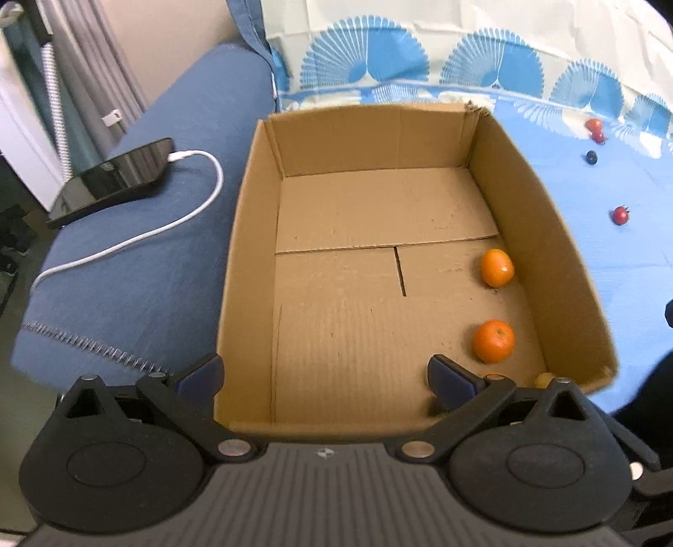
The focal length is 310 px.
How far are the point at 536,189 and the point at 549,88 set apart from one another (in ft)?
1.834

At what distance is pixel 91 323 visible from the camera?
0.602 feet

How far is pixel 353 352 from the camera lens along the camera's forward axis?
0.947 ft

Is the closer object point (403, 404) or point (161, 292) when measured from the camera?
point (161, 292)

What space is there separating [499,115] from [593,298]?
49.8cm

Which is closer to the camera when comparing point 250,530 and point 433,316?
point 250,530

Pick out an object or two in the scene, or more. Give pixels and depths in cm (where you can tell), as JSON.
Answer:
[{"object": "phone", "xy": [112, 179], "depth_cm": 24.6}, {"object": "white cable", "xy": [202, 206]}, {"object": "open cardboard box", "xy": [248, 219], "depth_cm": 27.6}]

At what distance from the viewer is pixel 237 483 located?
4.9 centimetres

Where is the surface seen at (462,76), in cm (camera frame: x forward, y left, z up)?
(52.7, -29.3, 44.5)

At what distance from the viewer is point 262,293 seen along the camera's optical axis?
11.40 inches

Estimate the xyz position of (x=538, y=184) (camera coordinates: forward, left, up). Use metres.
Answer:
(0.243, -0.204, 0.094)

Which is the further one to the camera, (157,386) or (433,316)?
(433,316)

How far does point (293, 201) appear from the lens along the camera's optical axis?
0.393 meters

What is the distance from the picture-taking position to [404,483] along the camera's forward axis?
50 millimetres

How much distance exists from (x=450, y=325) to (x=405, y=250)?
3.94 inches

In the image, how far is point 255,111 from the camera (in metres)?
0.426

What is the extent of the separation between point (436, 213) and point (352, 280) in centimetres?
13.8

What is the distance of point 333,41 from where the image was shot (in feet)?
1.614
